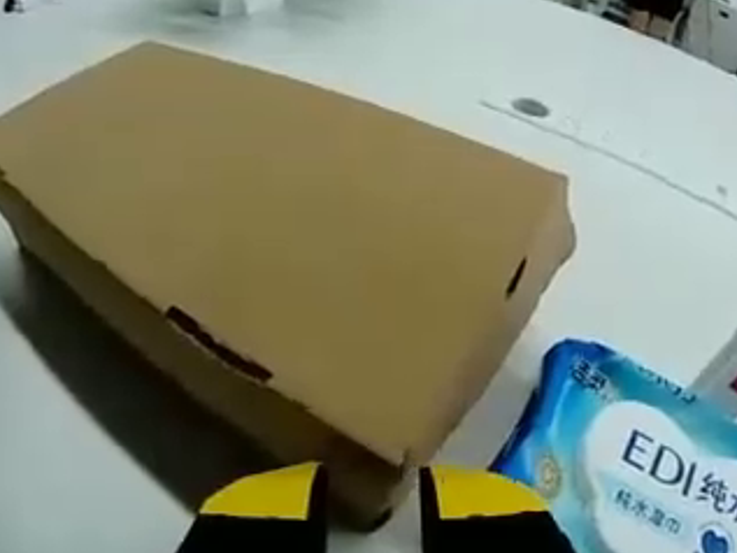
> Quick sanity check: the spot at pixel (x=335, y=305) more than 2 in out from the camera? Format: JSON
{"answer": true}
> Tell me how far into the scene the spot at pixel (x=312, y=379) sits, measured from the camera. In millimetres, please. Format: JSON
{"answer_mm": 123}
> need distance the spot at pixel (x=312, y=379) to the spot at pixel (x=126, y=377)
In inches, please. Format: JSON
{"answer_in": 5.7}
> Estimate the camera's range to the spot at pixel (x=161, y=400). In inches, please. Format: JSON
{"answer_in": 8.4}
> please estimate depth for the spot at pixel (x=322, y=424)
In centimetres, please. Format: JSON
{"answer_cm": 11.7}
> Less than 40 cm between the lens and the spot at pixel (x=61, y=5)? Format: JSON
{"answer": false}
